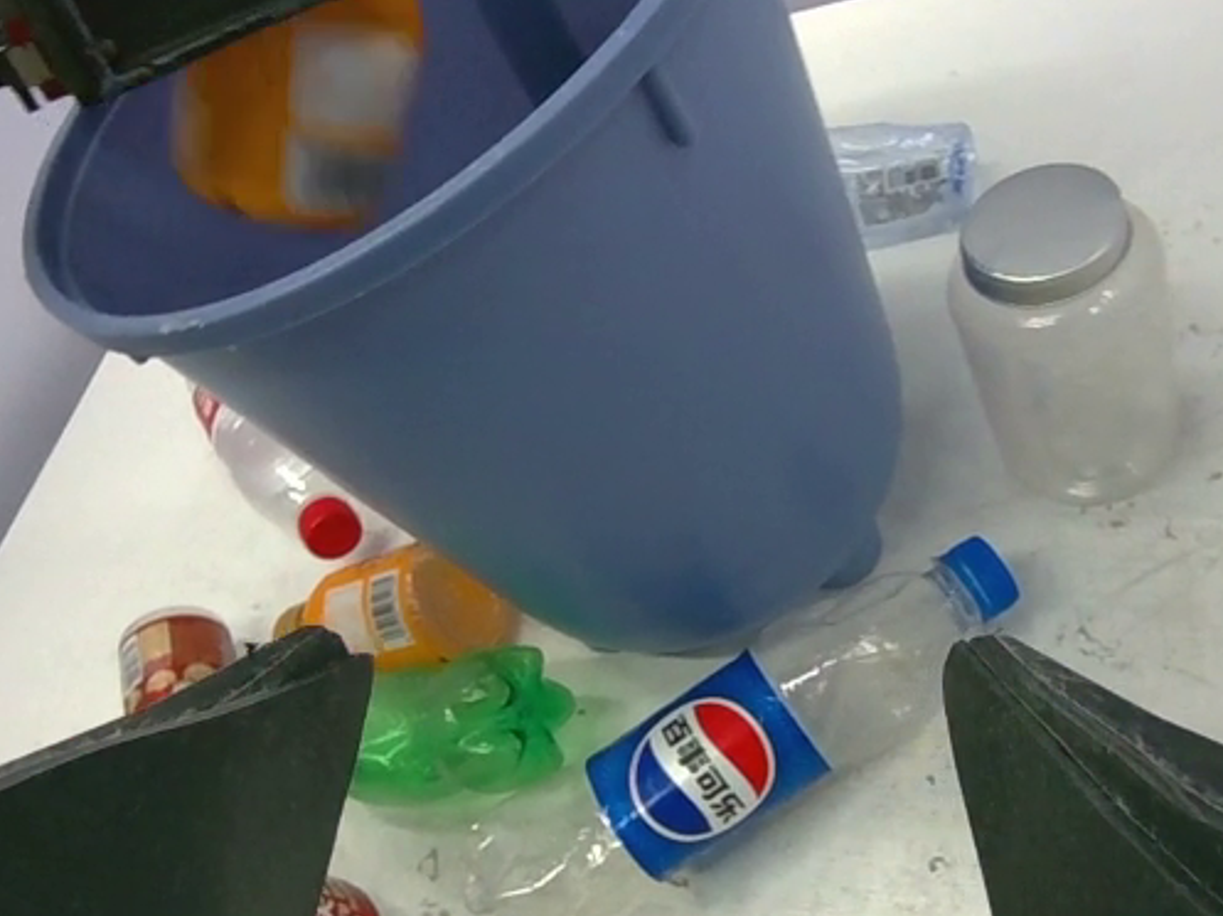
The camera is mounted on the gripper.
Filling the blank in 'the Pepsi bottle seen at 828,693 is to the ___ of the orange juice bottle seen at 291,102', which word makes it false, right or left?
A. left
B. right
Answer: A
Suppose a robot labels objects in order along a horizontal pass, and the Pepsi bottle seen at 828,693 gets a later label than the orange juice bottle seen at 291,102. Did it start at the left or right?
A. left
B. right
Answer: A
